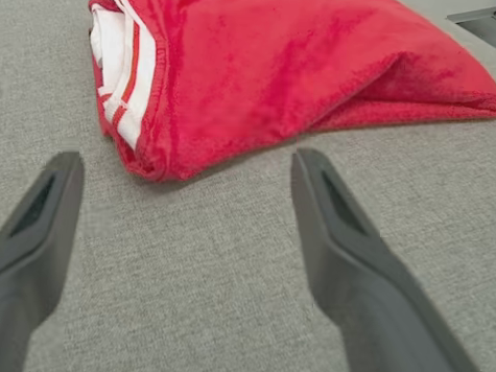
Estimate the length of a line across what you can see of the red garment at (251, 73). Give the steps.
True span ≈ 20.3 cm
Edges: (96, 73), (487, 73)
Apparent span = 487 − 96 = 391 px
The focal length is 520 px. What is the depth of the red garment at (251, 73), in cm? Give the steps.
Distance from the camera = focal length × true span / apparent span = 520 × 20.3 / 391 = 27.0 cm
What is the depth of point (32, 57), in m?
0.323
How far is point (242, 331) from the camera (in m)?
0.182
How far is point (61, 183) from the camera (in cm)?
9.4
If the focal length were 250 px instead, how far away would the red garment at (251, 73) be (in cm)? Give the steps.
Distance from the camera = focal length × true span / apparent span = 250 × 20.3 / 391 = 13.0 cm
